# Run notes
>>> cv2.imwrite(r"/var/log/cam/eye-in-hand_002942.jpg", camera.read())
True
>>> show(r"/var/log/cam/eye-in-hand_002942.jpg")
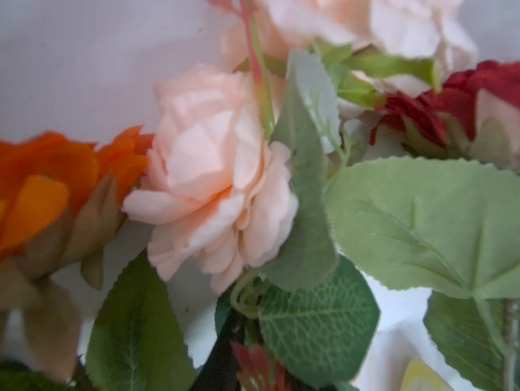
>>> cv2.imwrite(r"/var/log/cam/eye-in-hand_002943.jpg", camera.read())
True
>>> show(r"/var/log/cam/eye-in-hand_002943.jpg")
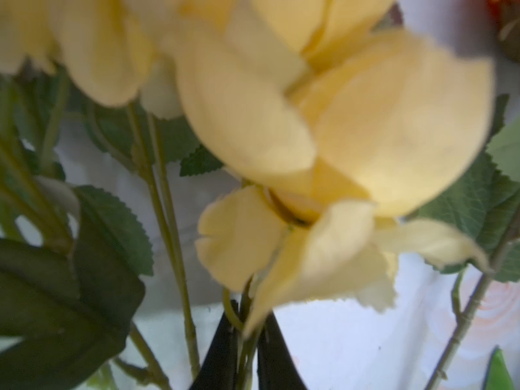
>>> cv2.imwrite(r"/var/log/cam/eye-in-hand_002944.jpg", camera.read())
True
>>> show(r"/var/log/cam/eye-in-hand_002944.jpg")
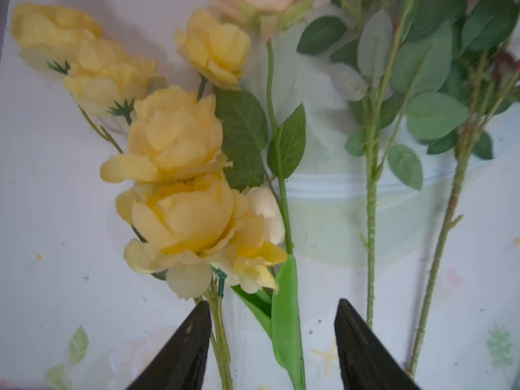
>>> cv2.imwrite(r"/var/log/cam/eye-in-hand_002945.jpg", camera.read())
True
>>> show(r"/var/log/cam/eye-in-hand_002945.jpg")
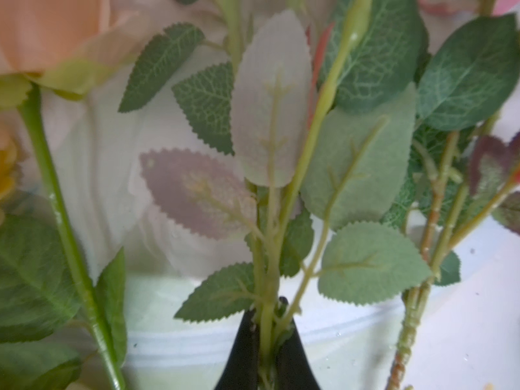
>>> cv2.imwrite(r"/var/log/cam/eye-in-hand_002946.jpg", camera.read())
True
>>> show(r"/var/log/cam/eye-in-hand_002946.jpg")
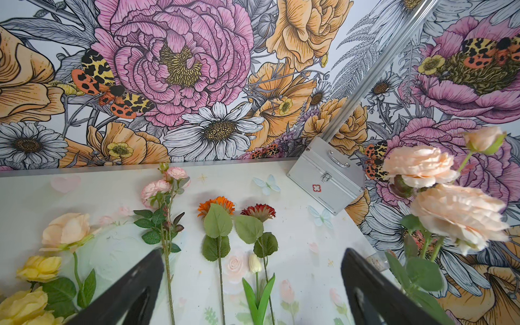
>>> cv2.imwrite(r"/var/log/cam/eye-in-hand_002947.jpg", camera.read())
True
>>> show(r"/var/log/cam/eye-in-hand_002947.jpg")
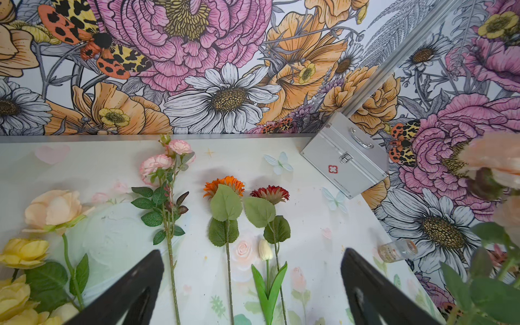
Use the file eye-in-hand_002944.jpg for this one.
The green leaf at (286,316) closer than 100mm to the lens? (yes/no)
no
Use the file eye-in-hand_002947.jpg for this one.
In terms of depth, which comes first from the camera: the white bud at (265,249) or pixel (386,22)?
the white bud at (265,249)
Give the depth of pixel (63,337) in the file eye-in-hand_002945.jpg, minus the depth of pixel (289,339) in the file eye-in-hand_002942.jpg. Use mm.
39mm
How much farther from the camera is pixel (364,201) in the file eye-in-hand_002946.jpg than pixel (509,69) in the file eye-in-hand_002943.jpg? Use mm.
680mm
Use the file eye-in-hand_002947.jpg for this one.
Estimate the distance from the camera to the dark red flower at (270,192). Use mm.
roughly 480mm
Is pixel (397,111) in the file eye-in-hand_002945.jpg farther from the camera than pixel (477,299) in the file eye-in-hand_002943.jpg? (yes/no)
no
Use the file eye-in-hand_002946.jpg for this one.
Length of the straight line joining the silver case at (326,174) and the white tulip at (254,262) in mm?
roughly 421mm
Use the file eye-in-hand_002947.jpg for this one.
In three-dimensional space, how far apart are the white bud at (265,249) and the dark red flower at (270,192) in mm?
roughly 128mm
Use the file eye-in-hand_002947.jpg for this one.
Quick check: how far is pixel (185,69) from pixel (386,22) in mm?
roughly 594mm
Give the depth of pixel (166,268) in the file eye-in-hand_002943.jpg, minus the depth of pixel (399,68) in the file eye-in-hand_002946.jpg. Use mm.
-582mm
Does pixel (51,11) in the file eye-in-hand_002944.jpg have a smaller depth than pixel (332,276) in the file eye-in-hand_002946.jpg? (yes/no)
yes
